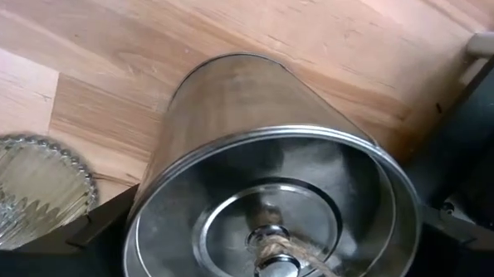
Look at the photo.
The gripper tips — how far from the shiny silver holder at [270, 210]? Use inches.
~1.0 inches
